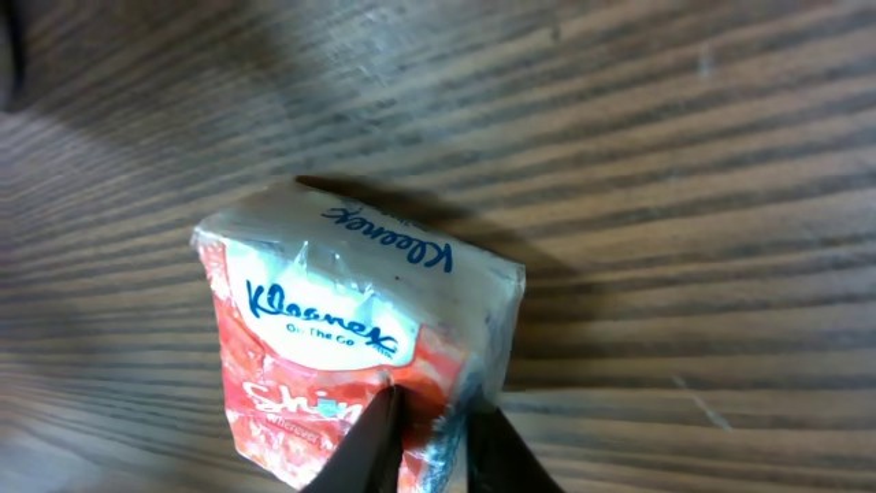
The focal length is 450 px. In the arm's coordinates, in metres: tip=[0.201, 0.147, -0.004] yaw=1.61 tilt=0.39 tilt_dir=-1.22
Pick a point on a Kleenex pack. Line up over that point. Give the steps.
Kleenex pack: pixel (349, 322)
Spot straight below the gripper: (432, 409)
Offset right in the image ≈ -0.013 m
Offset up in the image ≈ 0.027 m
Image right, in the arm's axes = (cos(yaw), sin(yaw)) = (cos(1.61), sin(1.61)) = (-0.039, 0.999)
Image up, in the arm's axes = (-sin(yaw), cos(yaw)) = (-0.999, -0.039)
Move = offset right × image right + offset up × image up = -0.013 × (-0.039, 0.999) + 0.027 × (-0.999, -0.039) = (-0.026, -0.014) m
Target = tip + move = (0.201, 0.147) + (-0.026, -0.014) = (0.175, 0.133) m
Length of the move = √((-0.026)² + (-0.014)²) = 0.030 m
Already lined up (within 0.02 m)? 0.030 ≥ 0.02, so no
